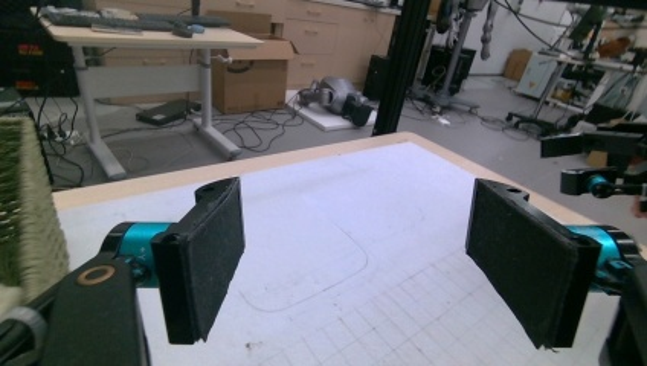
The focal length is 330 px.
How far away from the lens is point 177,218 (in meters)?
0.374

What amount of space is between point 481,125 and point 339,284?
3386 millimetres

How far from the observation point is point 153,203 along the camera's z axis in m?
0.390

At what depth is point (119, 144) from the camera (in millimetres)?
1831

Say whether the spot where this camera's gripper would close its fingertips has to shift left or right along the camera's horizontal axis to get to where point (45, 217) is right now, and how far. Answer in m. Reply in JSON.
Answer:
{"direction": "left", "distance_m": 0.187}

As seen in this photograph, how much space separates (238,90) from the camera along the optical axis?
2.407 m

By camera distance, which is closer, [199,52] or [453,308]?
[453,308]

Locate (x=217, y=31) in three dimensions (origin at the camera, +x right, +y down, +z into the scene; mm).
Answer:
(-533, -762, 1653)

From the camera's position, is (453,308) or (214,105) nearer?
(453,308)

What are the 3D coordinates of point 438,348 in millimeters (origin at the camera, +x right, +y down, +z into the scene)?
(99, 142, 283)

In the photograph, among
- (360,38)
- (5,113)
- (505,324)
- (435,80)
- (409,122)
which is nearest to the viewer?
(505,324)

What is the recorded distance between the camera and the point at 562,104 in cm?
378.2

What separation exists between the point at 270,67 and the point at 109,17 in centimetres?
119.6

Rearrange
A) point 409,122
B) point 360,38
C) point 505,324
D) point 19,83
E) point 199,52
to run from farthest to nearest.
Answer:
point 360,38 → point 409,122 → point 19,83 → point 199,52 → point 505,324

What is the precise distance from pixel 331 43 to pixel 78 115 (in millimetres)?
2131

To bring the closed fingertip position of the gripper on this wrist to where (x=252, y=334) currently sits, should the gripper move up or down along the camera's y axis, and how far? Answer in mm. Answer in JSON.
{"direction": "down", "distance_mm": 115}

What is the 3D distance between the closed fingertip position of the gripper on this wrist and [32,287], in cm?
14.4

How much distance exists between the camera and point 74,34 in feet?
3.703

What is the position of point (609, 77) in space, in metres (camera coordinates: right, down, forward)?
(2.891, -1.074, 3.325)

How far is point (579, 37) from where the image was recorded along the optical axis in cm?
316.3

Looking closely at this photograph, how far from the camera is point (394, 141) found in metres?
0.716

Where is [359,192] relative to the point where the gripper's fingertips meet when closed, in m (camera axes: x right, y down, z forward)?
(0.042, 0.007, 0.373)

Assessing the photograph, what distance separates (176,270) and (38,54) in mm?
2795

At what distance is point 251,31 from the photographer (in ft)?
8.520

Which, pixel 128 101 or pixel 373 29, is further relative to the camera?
pixel 373 29

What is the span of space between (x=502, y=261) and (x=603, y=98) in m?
4.151

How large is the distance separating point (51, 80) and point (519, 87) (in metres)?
5.063
